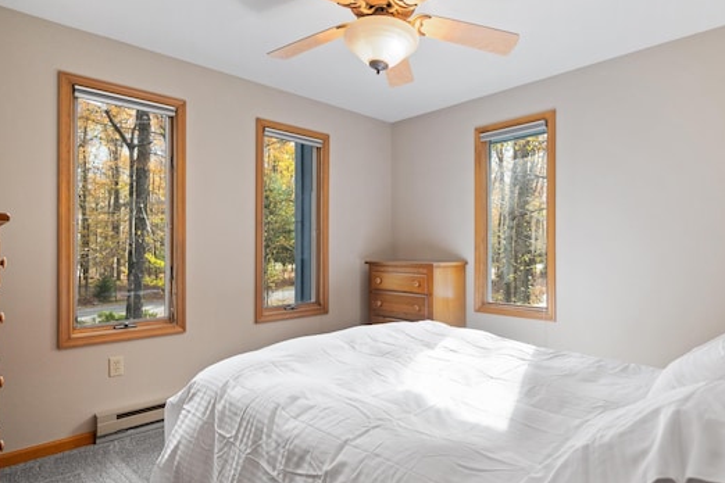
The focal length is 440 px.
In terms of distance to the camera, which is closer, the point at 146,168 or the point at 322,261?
the point at 146,168

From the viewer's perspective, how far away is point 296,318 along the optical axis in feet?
12.3

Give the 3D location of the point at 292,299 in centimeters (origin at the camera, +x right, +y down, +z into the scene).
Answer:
(-59, 50, 384)

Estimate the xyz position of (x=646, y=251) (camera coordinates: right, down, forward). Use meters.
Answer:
(1.84, 0.07, 2.70)

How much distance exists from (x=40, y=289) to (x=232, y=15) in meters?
1.88

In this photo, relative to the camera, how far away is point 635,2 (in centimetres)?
218

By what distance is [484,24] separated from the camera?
247 cm

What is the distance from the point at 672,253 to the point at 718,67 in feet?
3.67

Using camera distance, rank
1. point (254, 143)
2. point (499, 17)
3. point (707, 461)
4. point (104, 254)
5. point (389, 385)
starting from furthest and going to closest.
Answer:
point (254, 143) > point (104, 254) > point (499, 17) > point (389, 385) > point (707, 461)

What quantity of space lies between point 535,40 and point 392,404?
2381 mm

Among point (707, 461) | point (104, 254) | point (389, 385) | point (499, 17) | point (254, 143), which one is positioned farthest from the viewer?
point (254, 143)

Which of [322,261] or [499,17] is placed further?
[322,261]

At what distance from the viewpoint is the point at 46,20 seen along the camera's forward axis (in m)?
2.62

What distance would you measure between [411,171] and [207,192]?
193 centimetres

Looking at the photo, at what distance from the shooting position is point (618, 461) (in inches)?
31.9

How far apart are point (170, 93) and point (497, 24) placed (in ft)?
7.15

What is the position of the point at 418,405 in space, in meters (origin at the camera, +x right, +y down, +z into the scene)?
(0.18, 0.53, 1.40)

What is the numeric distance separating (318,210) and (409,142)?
1.16 meters

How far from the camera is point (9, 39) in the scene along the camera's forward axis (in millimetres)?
2525

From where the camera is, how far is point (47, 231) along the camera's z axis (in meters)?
2.65

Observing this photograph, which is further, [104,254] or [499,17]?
[104,254]

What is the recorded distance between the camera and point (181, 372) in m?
3.11

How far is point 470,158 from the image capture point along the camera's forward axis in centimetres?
375
